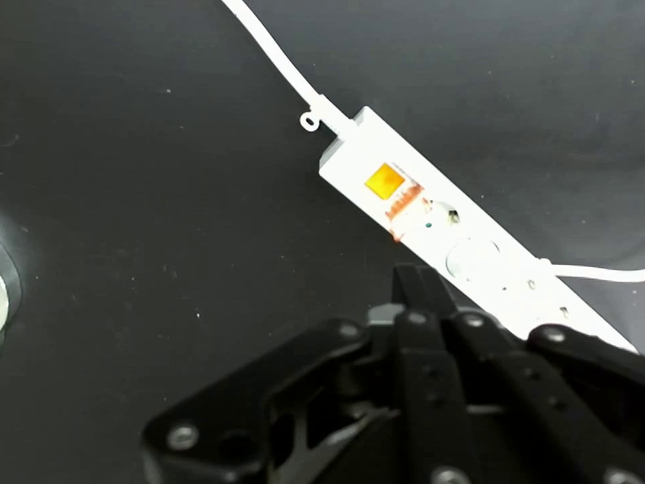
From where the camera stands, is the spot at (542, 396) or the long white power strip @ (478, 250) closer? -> the spot at (542, 396)
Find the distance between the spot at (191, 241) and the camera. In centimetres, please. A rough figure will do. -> ~41 cm
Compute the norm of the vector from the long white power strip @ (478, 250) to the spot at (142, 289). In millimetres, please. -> ~285 mm
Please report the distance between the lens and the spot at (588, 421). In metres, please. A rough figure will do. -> ~0.08 m
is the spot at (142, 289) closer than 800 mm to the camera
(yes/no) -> yes
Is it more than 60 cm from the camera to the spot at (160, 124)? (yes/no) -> no
